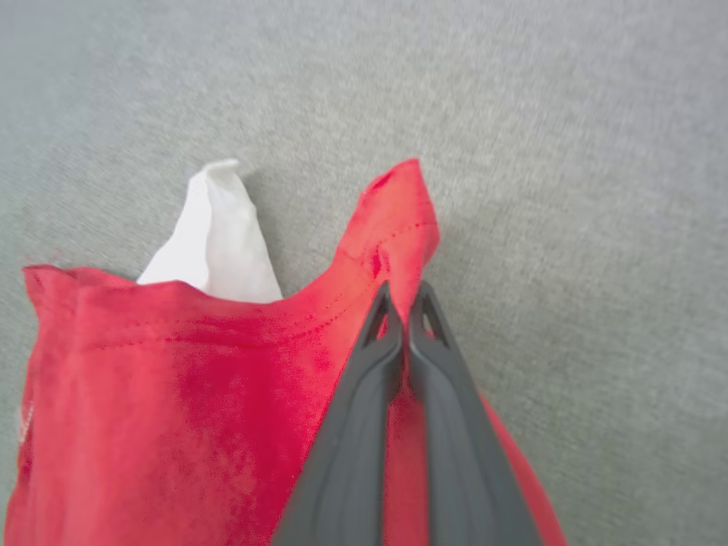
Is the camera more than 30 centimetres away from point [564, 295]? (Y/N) N.
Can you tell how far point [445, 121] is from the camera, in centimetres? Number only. 16.7
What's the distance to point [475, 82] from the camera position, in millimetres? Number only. 169
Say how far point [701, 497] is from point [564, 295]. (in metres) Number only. 0.081
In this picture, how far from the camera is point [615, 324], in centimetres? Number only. 12.8
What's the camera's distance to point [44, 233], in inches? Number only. 8.7
